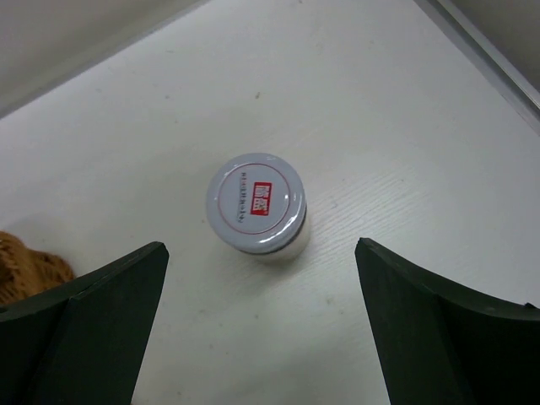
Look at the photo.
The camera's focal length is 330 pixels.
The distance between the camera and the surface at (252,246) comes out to 197 mm.
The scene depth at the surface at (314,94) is 322 mm.
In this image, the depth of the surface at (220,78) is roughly 343 mm.
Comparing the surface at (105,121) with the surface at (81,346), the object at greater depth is the surface at (105,121).
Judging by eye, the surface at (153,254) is 132 mm from the camera.
